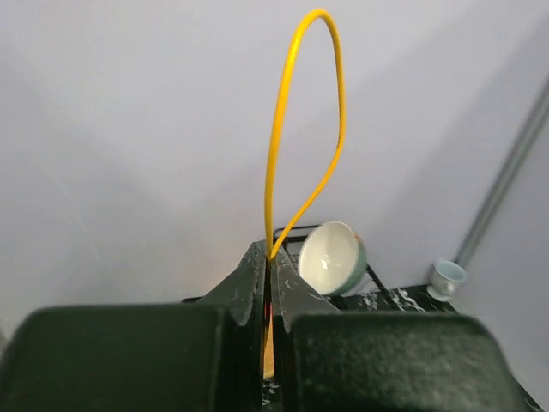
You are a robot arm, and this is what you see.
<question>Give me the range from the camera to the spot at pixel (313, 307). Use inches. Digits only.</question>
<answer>3.1</answer>
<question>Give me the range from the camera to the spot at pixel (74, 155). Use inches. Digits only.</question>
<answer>21.7</answer>
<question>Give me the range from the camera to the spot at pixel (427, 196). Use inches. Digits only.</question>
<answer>32.8</answer>
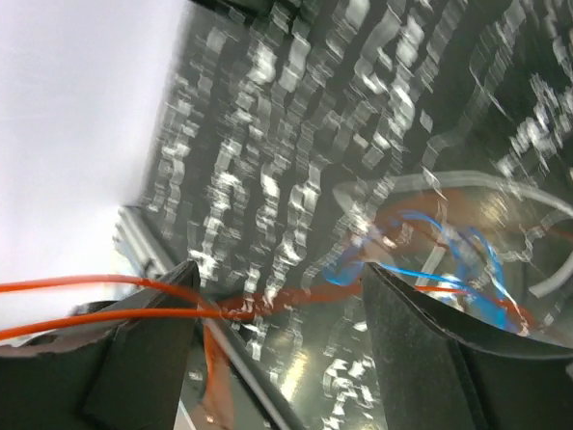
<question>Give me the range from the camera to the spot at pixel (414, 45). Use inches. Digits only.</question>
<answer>11.3</answer>
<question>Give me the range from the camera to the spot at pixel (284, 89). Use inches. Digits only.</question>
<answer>15.6</answer>
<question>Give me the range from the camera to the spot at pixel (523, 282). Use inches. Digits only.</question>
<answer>8.9</answer>
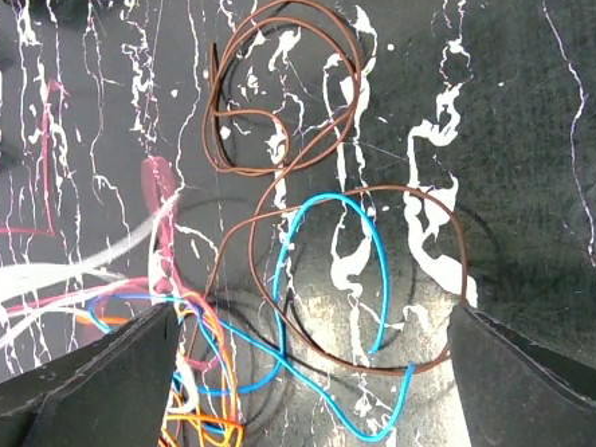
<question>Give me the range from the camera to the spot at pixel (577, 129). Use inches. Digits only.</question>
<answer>6.8</answer>
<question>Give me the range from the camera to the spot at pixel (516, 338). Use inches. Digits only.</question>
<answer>4.4</answer>
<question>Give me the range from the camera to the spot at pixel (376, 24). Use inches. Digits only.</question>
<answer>8.7</answer>
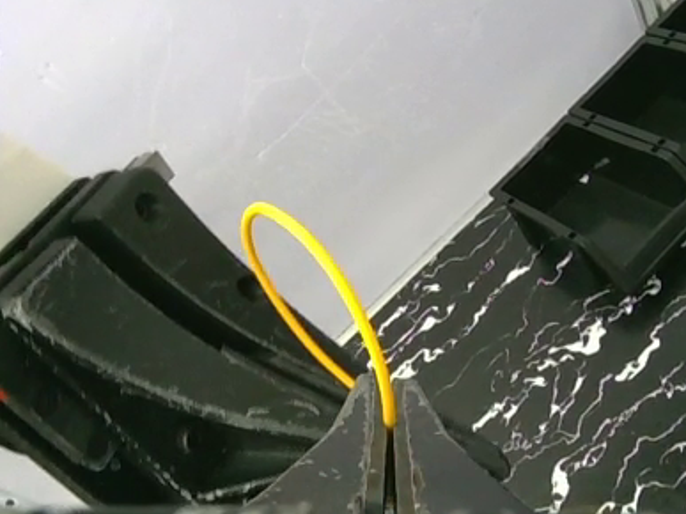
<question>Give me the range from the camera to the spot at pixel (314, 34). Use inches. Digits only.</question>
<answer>28.3</answer>
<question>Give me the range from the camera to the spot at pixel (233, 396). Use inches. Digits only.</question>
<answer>6.5</answer>
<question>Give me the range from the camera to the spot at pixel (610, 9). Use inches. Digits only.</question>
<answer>33.8</answer>
